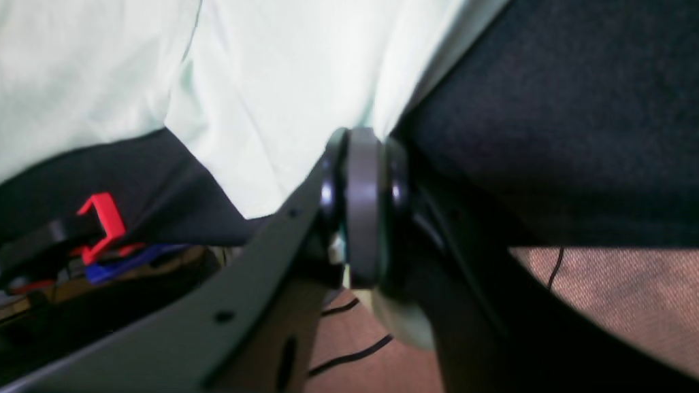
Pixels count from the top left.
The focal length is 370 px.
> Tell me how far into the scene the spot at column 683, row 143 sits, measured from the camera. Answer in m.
0.088 metres, roughly.
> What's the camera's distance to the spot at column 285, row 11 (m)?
Around 0.146 metres.
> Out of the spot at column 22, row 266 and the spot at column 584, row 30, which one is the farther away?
That's the spot at column 22, row 266.
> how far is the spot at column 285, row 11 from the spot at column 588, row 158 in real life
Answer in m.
About 0.120 metres apart.
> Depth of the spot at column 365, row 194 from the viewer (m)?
0.091 metres from the camera.
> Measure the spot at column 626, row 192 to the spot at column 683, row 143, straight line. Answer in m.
Best guess: 0.018 metres.
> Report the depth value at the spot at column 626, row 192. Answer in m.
0.098 metres, roughly.
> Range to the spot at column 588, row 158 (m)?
0.100 metres.
